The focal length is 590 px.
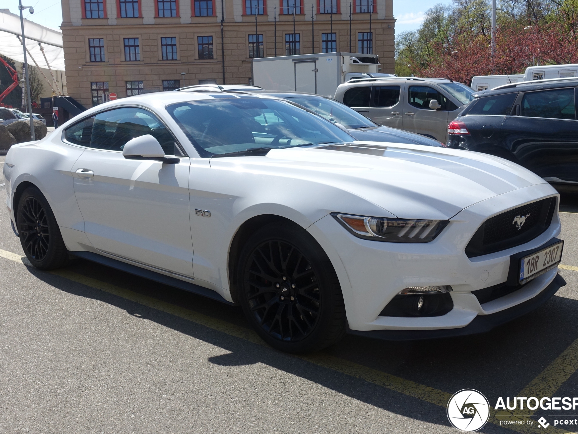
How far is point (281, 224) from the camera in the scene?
317 centimetres

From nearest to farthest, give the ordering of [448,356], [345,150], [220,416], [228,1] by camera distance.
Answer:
[220,416], [448,356], [345,150], [228,1]

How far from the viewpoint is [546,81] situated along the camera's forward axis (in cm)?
749

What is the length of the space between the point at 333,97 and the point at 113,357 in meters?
13.3

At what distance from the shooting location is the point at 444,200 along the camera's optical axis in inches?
114

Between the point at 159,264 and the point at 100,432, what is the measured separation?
4.81 feet

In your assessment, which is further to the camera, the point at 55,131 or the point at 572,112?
the point at 572,112

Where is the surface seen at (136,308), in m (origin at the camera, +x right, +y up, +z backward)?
(-1.09, -0.66, -4.22)

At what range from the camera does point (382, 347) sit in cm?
343

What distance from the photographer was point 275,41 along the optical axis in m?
51.0

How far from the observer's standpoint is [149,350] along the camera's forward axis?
3.45m

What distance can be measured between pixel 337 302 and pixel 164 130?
1.79 metres

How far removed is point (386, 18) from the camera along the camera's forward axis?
167 feet

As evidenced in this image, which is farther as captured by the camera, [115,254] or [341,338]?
[115,254]

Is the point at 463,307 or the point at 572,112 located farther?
the point at 572,112

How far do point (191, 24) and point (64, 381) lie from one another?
170ft

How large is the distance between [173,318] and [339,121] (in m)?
5.15

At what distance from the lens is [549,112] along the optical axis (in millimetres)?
7397

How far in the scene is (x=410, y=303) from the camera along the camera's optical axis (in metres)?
2.88

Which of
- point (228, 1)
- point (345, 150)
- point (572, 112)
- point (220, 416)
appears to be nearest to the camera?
point (220, 416)

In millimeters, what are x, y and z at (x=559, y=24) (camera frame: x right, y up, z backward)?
(15555, 11052, -33789)

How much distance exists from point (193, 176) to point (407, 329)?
1583mm

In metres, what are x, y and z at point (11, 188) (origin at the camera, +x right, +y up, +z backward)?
(-2.45, 0.25, -5.19)
